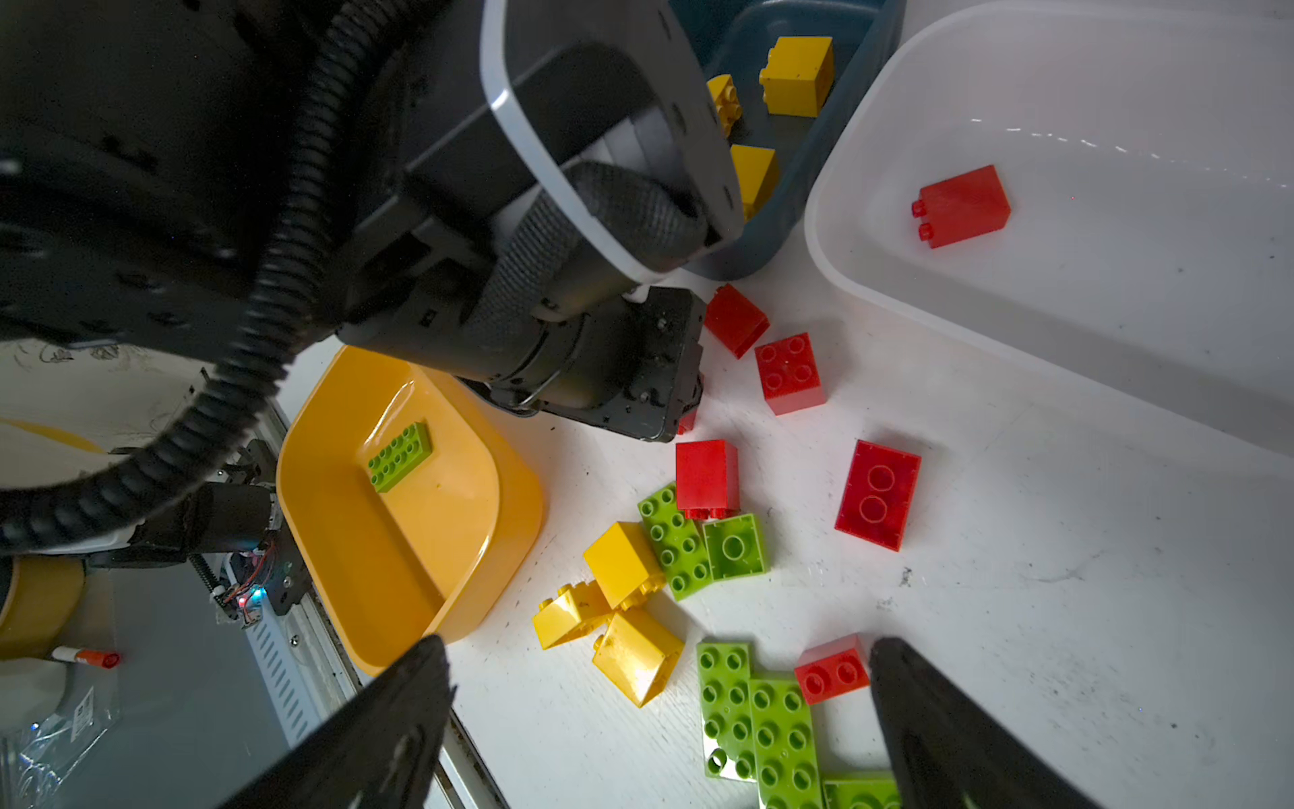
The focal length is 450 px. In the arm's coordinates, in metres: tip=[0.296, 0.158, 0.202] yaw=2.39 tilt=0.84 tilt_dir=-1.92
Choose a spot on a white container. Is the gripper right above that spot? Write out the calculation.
White container: pixel (1125, 113)
Where the gripper would land: (781, 589)
Gap right in the picture: about 0.200 m
Gap up in the picture: about 0.234 m
Picture right, in the arm's axes = (cos(yaw), sin(yaw)) = (cos(2.39), sin(2.39)) = (-0.731, 0.683)
Picture up, in the arm's axes = (-sin(yaw), cos(yaw)) = (-0.683, -0.731)
Move = gap right * picture right + gap up * picture up = 0.200 * (-0.731, 0.683) + 0.234 * (-0.683, -0.731) = (-0.306, -0.034) m
New position = tip + move = (0.296, 0.158) + (-0.306, -0.034) = (-0.010, 0.124) m
Distance to move = sqrt((-0.306)^2 + (-0.034)^2) = 0.308 m
Lined up (within 0.02 m)? 0.308 >= 0.02, so no
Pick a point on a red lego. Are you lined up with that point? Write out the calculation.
Red lego: pixel (964, 209)
Where the gripper would land: (781, 589)
Gap right in the picture: about 0.121 m
Gap up in the picture: about 0.200 m
Picture right, in the arm's axes = (cos(yaw), sin(yaw)) = (cos(2.39), sin(2.39)) = (-0.731, 0.683)
Picture up, in the arm's axes = (-sin(yaw), cos(yaw)) = (-0.683, -0.731)
Move = gap right * picture right + gap up * picture up = 0.121 * (-0.731, 0.683) + 0.200 * (-0.683, -0.731) = (-0.225, -0.064) m
New position = tip + move = (0.296, 0.158) + (-0.225, -0.064) = (0.071, 0.094) m
Distance to move = sqrt((-0.225)^2 + (-0.064)^2) = 0.234 m
Lined up (within 0.02 m)? 0.234 >= 0.02, so no
